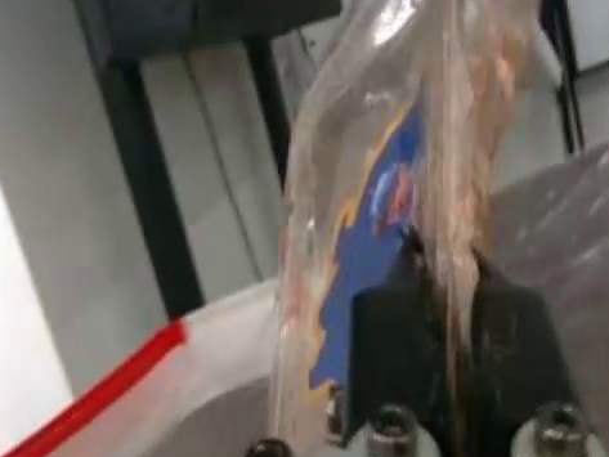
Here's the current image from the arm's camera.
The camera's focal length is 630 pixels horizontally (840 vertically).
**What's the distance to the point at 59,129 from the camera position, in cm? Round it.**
83

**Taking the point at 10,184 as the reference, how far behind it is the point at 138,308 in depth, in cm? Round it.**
15

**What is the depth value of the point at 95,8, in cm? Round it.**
74

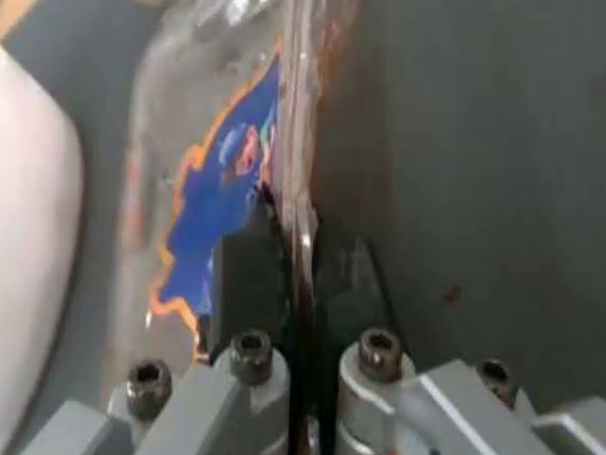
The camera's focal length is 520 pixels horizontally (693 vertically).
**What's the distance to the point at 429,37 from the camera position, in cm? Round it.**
17

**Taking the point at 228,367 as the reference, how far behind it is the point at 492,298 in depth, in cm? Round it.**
4

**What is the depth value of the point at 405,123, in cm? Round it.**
16

